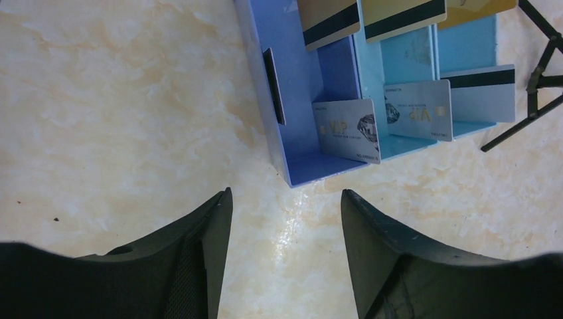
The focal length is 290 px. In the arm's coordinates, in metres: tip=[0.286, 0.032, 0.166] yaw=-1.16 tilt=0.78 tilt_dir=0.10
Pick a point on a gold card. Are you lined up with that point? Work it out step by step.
Gold card: at (329, 16)
Going straight down, the gripper lands at: (243, 159)
Offset right in the picture ≈ 0.063 m
Offset up in the picture ≈ 0.123 m
Picture right, in the arm's axes = (cos(yaw), sin(yaw)) = (cos(-1.16), sin(-1.16)) = (0.399, -0.917)
Picture up, in the arm's axes = (-sin(yaw), cos(yaw)) = (0.917, 0.399)
Move = offset right × picture right + offset up × picture up = 0.063 × (0.399, -0.917) + 0.123 × (0.917, 0.399) = (0.138, -0.009) m
Goal = tip + move = (0.286, 0.032) + (0.138, -0.009) = (0.424, 0.023) m
Length of the move = √(0.138² + (-0.009)²) = 0.138 m
Lined up (within 0.02 m)? 0.138 ≥ 0.02, so no
